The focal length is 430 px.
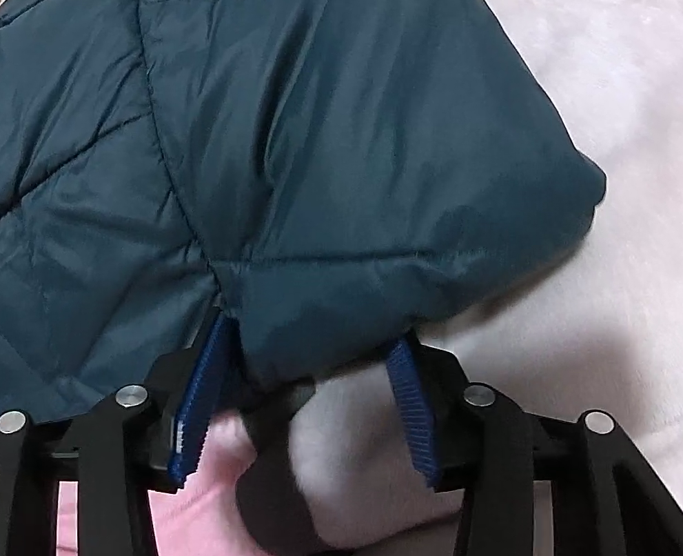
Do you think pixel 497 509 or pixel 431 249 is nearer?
pixel 497 509

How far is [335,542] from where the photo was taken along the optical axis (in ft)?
0.385

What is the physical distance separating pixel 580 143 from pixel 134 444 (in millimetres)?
154

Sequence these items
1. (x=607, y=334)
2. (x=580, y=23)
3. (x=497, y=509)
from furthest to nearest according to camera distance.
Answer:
(x=580, y=23) → (x=607, y=334) → (x=497, y=509)

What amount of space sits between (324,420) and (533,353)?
0.223ft

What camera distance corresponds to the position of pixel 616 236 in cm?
11.4

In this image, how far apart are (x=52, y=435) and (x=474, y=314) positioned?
0.387ft

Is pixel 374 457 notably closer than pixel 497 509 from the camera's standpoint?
No

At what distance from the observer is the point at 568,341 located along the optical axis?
0.115 meters

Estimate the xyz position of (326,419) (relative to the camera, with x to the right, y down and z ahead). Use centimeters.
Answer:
(-0.4, 4.6, 13.1)

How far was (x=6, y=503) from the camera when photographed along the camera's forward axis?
45mm

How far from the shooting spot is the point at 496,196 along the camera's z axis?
8.4 centimetres

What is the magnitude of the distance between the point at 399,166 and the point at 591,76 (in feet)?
0.346

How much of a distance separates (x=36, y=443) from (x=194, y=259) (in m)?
0.067

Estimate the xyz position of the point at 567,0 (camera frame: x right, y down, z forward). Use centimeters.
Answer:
(10.6, -11.8, 13.8)

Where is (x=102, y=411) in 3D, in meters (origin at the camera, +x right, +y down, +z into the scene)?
(-0.046, 0.028, 0.071)

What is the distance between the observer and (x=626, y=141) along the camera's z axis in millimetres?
118

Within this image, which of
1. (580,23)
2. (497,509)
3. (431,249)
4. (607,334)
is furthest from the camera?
(580,23)

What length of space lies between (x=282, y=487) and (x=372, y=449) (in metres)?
0.033

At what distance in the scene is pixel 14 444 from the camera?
5.6cm

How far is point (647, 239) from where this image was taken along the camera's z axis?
108 mm

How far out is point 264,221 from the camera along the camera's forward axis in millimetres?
105

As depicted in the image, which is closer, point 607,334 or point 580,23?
point 607,334
